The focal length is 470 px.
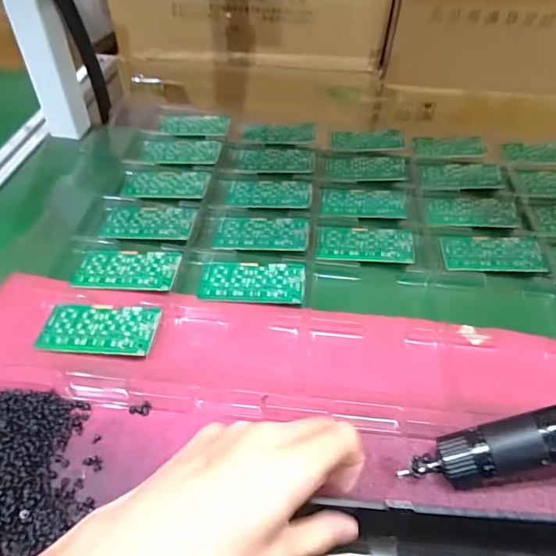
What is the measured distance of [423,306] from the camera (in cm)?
44.0

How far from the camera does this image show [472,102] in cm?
101.6

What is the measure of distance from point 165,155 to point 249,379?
0.33 metres

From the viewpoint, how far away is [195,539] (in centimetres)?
21.3

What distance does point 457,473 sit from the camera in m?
0.30

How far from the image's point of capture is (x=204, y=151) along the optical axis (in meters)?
0.58

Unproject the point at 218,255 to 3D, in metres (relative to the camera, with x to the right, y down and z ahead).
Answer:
(-0.058, -0.022, 0.453)

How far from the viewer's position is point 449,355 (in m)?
0.39

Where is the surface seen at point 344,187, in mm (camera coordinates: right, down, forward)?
(77, -105, 539)

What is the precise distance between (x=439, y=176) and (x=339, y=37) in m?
0.51

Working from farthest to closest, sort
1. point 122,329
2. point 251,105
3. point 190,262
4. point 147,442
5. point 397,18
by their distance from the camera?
point 251,105
point 397,18
point 190,262
point 122,329
point 147,442

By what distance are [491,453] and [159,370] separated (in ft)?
0.79

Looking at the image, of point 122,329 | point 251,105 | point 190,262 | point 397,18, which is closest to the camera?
point 122,329

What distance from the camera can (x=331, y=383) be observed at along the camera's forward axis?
0.37 metres

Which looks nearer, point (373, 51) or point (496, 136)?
point (373, 51)

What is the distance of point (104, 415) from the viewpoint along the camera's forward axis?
0.34 m

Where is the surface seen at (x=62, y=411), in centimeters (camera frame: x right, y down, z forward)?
(-15.7, 9.7, 34.0)

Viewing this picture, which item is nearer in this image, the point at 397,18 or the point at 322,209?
the point at 322,209

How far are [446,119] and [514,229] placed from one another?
637 mm

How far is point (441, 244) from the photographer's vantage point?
0.48 meters

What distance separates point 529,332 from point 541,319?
1.9cm

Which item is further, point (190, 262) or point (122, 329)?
point (190, 262)

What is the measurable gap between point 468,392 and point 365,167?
0.31 metres
